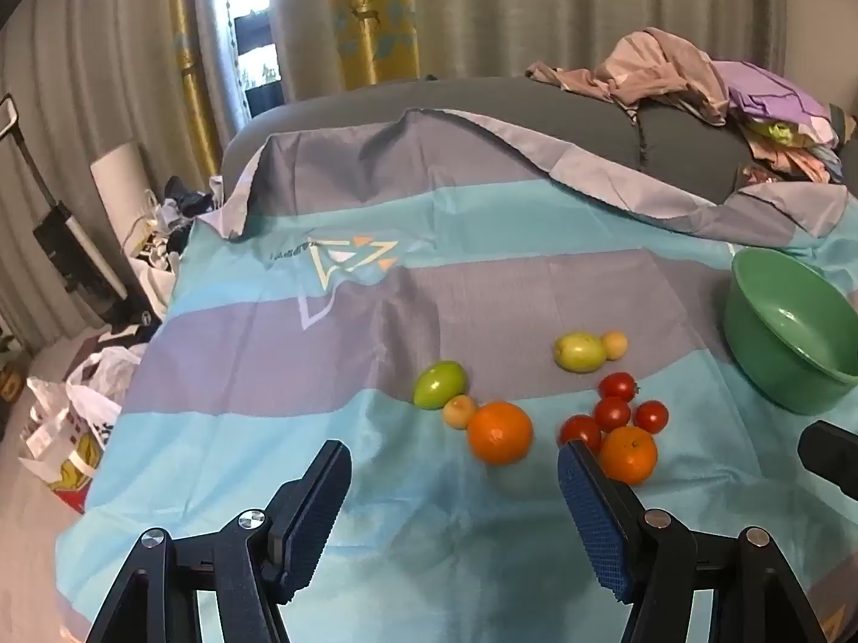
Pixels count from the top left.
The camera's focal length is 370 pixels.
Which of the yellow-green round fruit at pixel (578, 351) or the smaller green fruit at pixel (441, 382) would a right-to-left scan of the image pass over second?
The smaller green fruit
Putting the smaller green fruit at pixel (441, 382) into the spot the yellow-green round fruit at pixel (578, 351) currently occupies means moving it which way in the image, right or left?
Right
